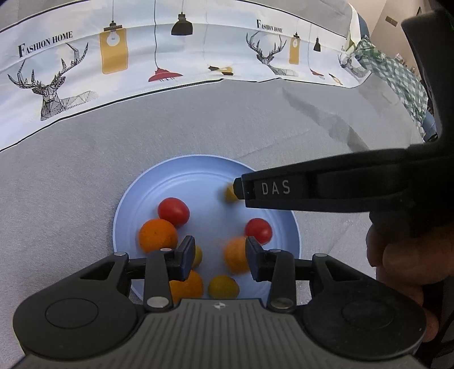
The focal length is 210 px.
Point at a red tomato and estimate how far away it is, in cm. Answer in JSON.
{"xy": [173, 211], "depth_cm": 21.2}
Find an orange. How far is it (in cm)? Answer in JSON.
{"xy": [235, 255], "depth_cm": 20.1}
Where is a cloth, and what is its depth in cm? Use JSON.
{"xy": [71, 176], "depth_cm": 23.1}
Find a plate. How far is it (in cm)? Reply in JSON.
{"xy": [133, 204], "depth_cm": 21.7}
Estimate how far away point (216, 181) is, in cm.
27.4
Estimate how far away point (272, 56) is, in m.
0.607
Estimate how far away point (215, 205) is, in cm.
25.5
